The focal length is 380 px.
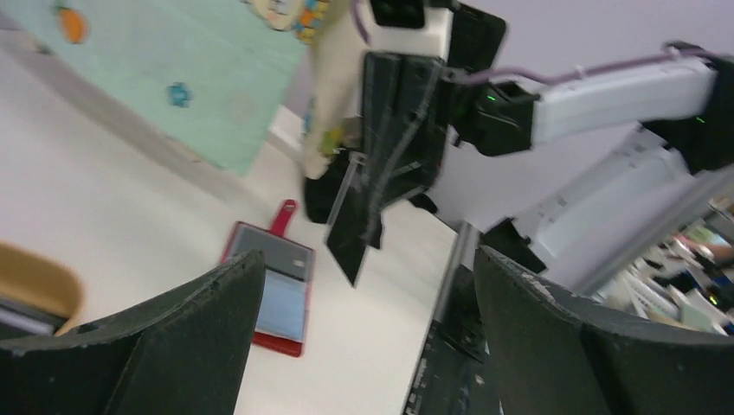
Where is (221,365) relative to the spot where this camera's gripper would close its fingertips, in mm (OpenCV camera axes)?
(-41, 26, -44)

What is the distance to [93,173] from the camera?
0.39 meters

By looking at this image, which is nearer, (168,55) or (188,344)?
(188,344)

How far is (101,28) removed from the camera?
380mm

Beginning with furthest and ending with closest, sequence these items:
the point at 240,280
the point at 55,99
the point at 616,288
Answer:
the point at 616,288, the point at 55,99, the point at 240,280

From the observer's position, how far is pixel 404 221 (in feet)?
2.27

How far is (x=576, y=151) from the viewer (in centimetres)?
73.1

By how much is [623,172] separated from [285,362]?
1.409ft

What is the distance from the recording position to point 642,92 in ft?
1.22

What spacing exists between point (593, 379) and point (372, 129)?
0.22 metres

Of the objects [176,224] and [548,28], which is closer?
[176,224]

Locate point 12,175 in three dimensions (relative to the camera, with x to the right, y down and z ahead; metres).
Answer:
(-0.334, -0.031, 0.343)

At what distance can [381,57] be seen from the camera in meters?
0.27

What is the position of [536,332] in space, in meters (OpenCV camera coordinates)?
(0.041, 0.031, 0.092)

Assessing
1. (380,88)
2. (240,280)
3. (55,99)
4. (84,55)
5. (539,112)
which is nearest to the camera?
(240,280)

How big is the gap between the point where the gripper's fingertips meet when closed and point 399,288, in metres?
0.39

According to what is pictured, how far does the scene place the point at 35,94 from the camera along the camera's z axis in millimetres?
433

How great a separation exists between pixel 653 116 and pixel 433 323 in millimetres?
352

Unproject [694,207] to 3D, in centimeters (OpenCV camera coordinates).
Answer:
(55.2, -0.1, 63.5)

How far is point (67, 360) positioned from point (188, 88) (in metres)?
0.39

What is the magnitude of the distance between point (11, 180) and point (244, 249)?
0.21 meters

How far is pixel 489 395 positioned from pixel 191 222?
0.41 meters

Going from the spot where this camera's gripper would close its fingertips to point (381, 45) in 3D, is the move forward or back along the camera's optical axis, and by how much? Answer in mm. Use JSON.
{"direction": "forward", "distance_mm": 134}

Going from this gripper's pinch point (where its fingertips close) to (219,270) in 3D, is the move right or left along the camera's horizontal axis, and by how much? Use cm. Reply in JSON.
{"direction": "left", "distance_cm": 4.5}

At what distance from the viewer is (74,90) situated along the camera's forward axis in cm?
47.6

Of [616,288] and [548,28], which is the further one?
[616,288]

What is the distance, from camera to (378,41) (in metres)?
0.28
